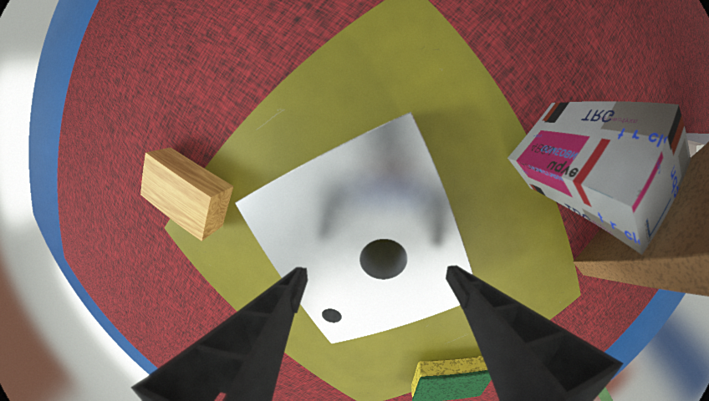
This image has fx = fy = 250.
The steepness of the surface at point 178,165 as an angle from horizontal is 90°.
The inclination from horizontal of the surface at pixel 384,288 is 0°.
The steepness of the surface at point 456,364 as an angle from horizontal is 90°.
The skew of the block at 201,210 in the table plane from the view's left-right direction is 27°.
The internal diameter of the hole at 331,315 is 1.5 cm.
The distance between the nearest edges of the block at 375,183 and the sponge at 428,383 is 11.8 cm.
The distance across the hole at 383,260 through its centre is 2.9 cm.
